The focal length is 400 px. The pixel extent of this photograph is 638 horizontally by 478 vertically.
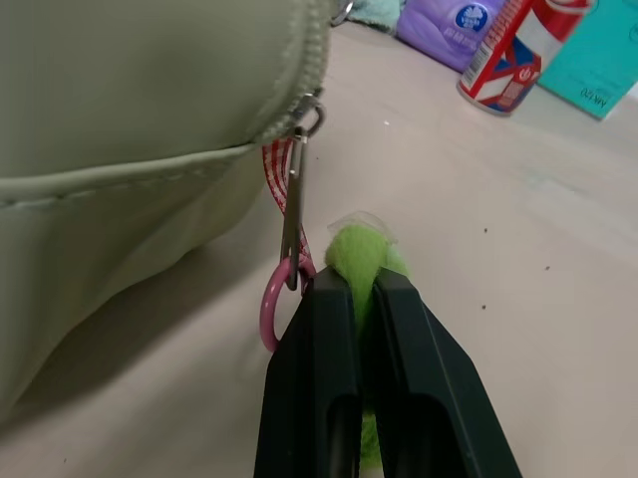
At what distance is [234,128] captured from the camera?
7.2 centimetres

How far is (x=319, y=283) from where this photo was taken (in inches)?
3.22

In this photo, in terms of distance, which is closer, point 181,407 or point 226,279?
point 181,407

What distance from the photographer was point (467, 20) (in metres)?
0.34

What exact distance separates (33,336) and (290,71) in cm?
7.1

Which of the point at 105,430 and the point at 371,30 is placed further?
the point at 371,30

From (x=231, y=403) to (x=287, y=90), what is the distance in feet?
0.31

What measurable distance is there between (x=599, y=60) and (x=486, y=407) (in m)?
0.46

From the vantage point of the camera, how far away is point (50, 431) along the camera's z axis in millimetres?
102

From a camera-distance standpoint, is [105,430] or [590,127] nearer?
[105,430]

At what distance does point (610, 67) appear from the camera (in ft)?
1.27

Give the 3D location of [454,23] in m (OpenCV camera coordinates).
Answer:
(0.125, -0.193, 0.347)

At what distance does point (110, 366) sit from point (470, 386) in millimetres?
102

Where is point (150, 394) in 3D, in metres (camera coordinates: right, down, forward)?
(-0.048, 0.046, 0.115)

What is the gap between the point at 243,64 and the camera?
0.224 feet

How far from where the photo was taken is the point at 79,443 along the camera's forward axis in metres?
0.10

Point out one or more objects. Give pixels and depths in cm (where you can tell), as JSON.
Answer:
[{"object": "pink ring", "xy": [270, 310]}, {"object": "green plush keychain", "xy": [361, 252], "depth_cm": 8.6}]

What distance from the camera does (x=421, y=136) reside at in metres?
0.27
